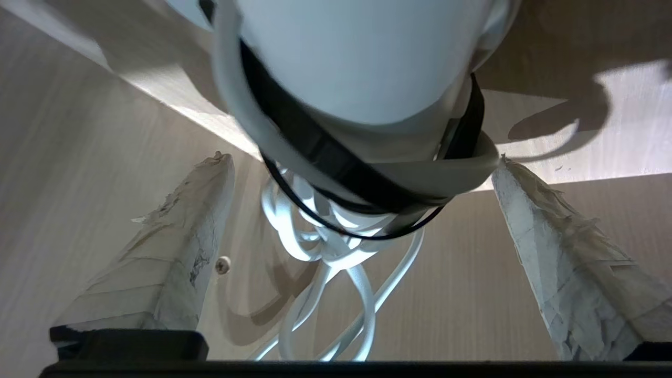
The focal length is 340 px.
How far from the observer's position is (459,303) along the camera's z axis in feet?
0.850

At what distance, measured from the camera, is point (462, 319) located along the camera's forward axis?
0.257m

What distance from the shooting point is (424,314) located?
26.6 centimetres

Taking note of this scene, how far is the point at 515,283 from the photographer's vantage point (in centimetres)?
24.6

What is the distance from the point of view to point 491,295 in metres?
0.252

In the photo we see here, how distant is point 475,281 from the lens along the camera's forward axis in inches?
10.17
